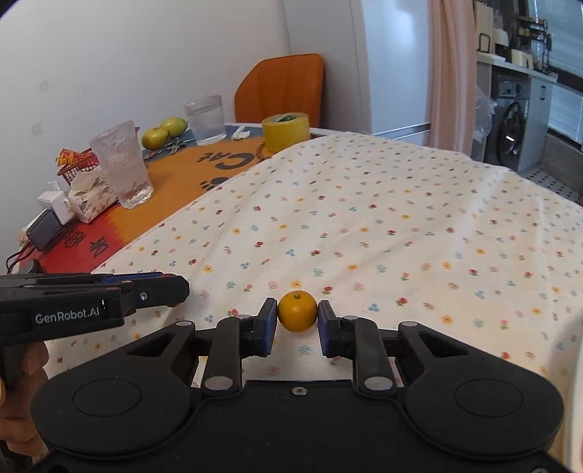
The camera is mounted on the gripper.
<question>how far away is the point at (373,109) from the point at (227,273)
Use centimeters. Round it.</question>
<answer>roughly 80 centimeters</answer>
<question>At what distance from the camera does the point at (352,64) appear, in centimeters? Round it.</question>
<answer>roughly 75 centimeters</answer>
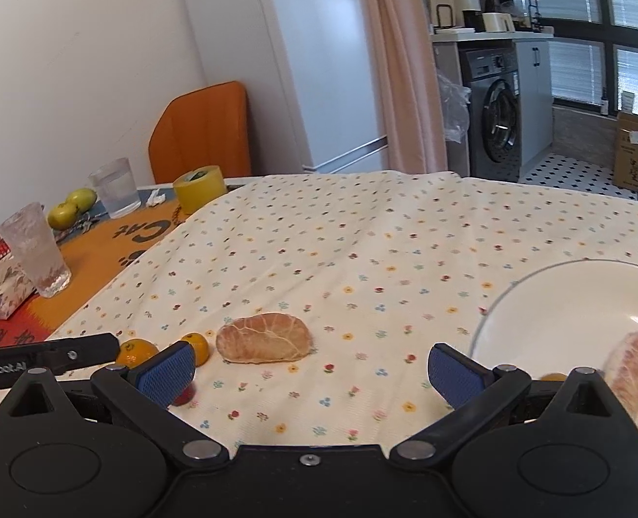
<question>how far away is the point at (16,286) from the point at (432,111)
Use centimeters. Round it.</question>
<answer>roughly 125 centimeters</answer>
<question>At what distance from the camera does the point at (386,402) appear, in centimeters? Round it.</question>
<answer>roughly 21 centimeters</answer>
